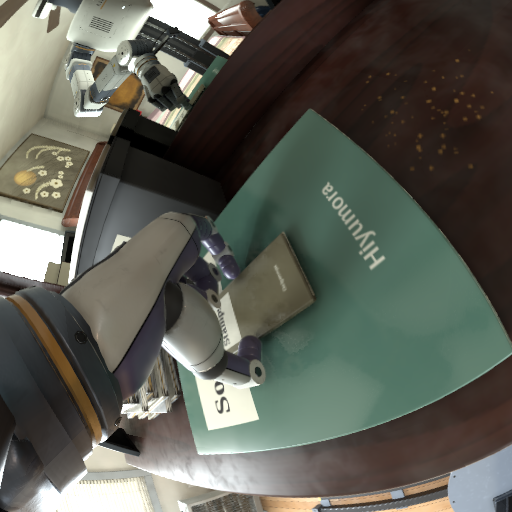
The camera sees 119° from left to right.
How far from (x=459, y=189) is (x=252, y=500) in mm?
1879

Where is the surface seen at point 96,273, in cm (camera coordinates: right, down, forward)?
(-5.6, 0.6, 7.5)

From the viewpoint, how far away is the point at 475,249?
10.6 cm

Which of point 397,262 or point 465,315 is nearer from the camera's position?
point 465,315

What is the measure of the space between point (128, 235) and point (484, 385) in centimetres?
35.7

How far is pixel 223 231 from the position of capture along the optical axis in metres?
0.240

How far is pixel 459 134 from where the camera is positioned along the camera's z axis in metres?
0.118

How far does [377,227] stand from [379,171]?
1.37 inches

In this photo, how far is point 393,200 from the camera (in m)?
0.118

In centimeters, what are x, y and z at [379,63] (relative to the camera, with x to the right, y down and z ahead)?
(12.6, -19.6, 17.5)

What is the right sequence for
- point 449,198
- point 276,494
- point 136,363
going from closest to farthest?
point 136,363
point 449,198
point 276,494

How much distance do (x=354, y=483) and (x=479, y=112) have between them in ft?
0.940

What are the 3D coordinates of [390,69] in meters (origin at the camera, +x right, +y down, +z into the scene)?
(0.130, -0.180, 0.165)

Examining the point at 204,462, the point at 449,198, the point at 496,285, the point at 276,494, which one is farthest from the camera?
the point at 204,462

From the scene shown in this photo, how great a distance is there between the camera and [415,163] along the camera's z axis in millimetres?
145

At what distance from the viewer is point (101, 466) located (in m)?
0.854

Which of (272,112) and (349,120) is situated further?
(272,112)

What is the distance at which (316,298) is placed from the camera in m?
0.144

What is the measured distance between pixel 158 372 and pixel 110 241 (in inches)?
8.02

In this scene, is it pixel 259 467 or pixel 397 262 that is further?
pixel 259 467

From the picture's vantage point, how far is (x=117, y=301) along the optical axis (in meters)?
0.070

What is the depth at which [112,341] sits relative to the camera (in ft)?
0.205

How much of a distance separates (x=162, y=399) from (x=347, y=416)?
11.98 inches
